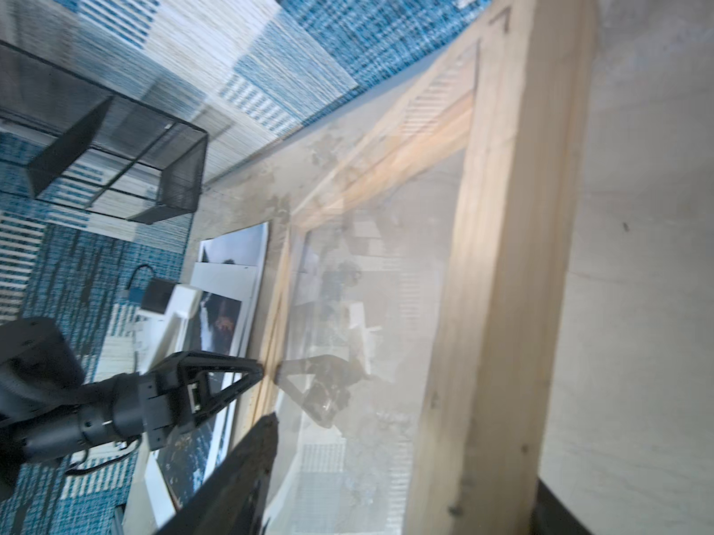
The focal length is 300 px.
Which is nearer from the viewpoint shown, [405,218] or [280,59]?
[405,218]

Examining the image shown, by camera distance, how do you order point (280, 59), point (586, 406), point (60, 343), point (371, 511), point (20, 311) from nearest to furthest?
point (586, 406) < point (371, 511) < point (60, 343) < point (280, 59) < point (20, 311)

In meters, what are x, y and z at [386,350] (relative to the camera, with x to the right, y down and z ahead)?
(0.025, 0.064, 0.246)

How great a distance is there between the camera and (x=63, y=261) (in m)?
0.681

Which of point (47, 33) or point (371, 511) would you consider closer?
point (371, 511)

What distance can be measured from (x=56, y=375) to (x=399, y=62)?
43.3 centimetres

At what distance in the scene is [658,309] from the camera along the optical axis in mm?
135

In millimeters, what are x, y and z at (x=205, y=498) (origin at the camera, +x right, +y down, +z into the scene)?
(-32, 45, 65)

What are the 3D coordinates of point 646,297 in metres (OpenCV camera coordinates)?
(0.141, 0.013, 0.139)

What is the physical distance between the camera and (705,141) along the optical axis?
0.134 meters

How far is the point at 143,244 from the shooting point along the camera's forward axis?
776 millimetres

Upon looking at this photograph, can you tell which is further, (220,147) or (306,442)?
(220,147)

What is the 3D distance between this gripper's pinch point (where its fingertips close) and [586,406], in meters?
0.125

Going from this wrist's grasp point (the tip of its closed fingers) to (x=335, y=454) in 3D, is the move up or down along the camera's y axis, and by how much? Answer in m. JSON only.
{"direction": "down", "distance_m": 0.103}

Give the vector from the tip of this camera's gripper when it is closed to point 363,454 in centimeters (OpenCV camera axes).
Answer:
(0.2, 9.1, 14.8)

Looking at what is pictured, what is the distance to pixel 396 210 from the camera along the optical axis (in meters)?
0.271

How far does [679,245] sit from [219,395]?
0.378 metres

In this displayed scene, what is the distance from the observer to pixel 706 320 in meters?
0.123

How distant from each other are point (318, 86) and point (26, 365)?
388 millimetres

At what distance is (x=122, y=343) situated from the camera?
0.745 metres

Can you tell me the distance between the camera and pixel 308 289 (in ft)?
1.130

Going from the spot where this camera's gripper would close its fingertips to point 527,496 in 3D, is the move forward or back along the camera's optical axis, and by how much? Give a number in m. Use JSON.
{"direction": "back", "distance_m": 0.037}

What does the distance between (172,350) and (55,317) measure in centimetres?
55.4

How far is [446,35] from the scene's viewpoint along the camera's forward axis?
290mm

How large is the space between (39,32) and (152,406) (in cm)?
46.9

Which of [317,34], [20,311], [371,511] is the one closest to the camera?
[371,511]

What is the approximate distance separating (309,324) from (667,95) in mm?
313
